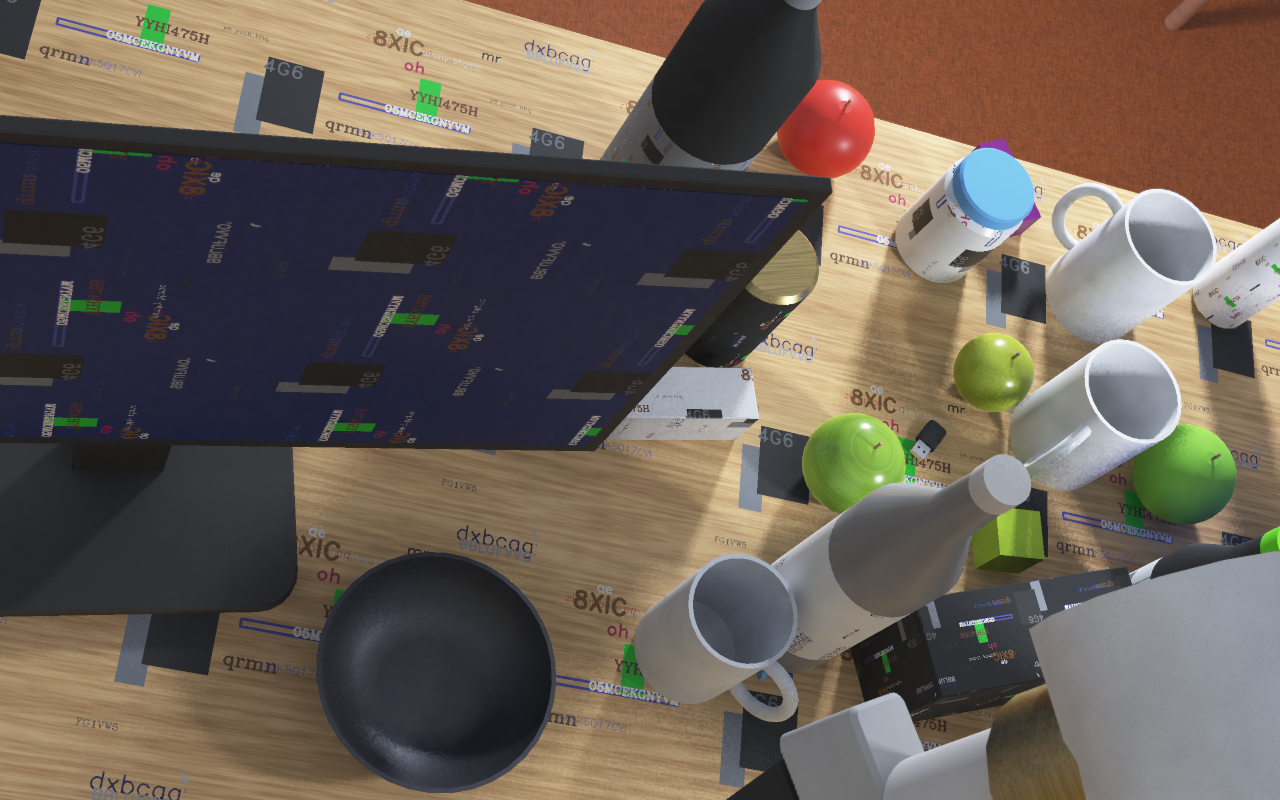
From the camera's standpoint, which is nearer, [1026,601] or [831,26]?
[1026,601]

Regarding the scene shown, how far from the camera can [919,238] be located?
136.9 cm

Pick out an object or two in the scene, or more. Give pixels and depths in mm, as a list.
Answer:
- jar [964, 215]: 1324 mm
- mug [1113, 271]: 1362 mm

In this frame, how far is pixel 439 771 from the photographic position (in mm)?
1110

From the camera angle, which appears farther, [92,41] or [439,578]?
[92,41]

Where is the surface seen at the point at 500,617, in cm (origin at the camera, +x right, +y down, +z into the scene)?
(-9.0, 14.1, 115.6)

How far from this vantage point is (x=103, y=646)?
3.564 ft

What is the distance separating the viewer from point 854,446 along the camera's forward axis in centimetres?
124.5

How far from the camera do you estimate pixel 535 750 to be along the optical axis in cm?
115.4

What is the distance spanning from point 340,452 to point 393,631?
127 millimetres

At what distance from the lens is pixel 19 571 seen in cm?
107.6

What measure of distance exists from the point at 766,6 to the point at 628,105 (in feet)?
0.981

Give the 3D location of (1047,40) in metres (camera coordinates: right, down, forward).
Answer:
(0.642, -0.566, 2.813)

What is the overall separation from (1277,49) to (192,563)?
7.894ft

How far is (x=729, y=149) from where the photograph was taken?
1166mm

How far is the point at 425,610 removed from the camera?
115.5 centimetres

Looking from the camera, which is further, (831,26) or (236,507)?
(831,26)

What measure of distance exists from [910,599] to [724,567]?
13.8cm
